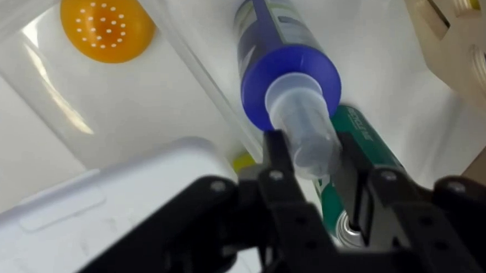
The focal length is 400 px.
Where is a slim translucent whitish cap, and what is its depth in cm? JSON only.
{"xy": [295, 104], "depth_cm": 17.2}
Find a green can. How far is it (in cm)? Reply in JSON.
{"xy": [349, 121], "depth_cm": 32.3}
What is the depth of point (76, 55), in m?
0.33
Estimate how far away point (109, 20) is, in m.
0.29
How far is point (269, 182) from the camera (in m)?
0.12
